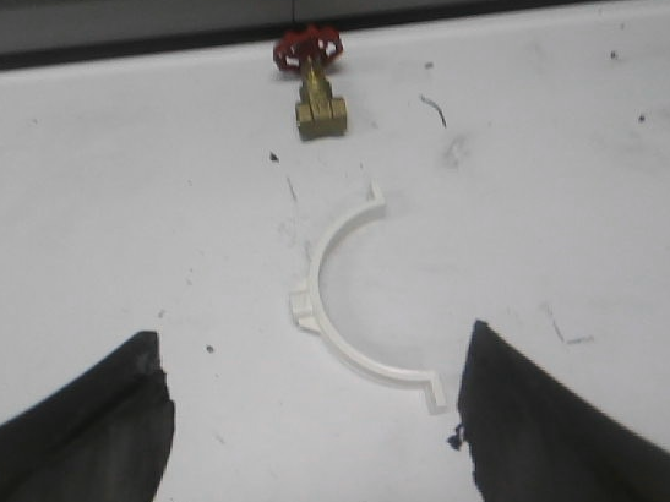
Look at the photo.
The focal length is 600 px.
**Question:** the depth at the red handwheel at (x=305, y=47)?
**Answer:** 41.9 centimetres.

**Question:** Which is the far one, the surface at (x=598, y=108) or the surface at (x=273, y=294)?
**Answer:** The surface at (x=598, y=108).

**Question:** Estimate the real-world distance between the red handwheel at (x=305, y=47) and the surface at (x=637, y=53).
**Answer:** 26.4 centimetres.

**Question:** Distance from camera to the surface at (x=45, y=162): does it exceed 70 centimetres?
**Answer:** No.

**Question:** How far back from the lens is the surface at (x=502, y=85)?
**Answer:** 45.8 centimetres.

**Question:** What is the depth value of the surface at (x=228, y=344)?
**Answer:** 35.6 centimetres.

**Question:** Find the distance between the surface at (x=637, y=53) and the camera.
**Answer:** 47.7 centimetres.

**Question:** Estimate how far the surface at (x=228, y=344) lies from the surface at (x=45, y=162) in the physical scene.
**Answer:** 18.6 centimetres.

